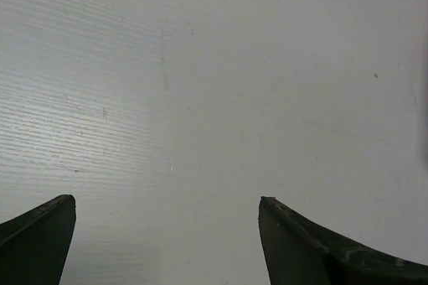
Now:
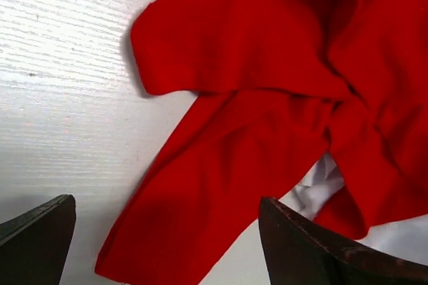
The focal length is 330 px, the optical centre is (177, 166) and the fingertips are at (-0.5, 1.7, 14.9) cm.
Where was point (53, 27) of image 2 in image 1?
[91, 139]
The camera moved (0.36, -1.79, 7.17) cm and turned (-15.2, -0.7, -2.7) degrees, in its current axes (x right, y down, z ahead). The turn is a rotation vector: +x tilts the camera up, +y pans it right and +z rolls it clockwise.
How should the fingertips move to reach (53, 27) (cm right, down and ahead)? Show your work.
Same point in image 1: (91, 139)
Lens distortion: small
Without the rotation = (91, 139) rotated by (15.2, 0.7, 2.7) degrees = (94, 43)
Parallax in x = 94 - 53 = 41 px
Pixels from centre = 94 - 177 = -83 px
Depth = (focal length * move right - pixels from centre * move ahead) / parallax = (330 * 0.36 - (-83) * 7.17) / 41 = (118.8 - (-595.11)) / 41 = 713.91 / 41 = 17.4 cm
Right of the camera = (x - centre x) * depth / focal length = (53 - 177) * 17.4 / 330 = -6.5 cm
Down from the camera = (y - centre y) * depth / focal length = (27 - 166) * 17.4 / 330 = -7.3 cm
From the fingertips = (right, down, depth) - fingertips = (-6.5, -7.3, 17.4) - (-0.5, 1.7, 14.9) = (-6.0, -9.0, 2.5) cm
Between the fingers? no
